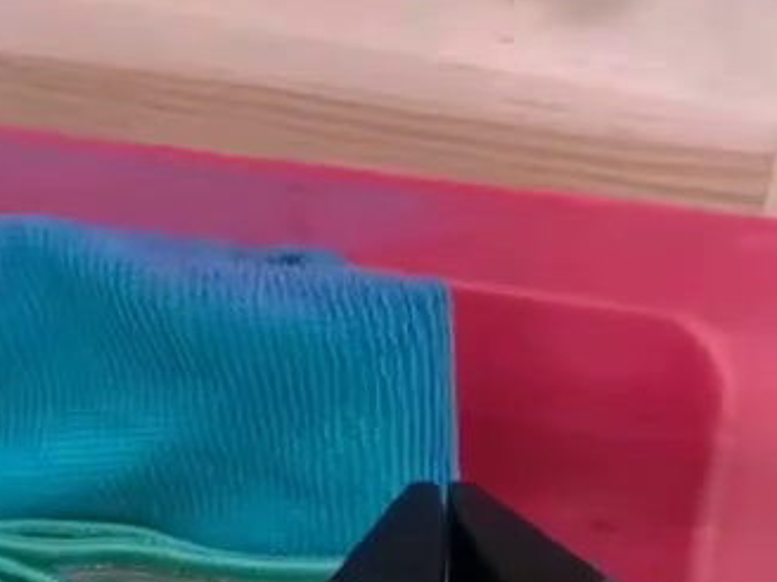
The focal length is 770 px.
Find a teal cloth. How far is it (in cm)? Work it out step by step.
Location: (8, 367)
Endpoints: (22, 218), (35, 516)
Size in pixels = √((35 − 22)² + (516 − 218)²) = 298 px
Actual size ≈ 5.3 cm
Depth = focal length × actual size / size in pixels = 770 × 5.3 / 298 = 13.7 cm
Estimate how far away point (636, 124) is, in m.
0.16
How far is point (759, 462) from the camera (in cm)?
16.6
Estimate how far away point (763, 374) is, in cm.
16.6
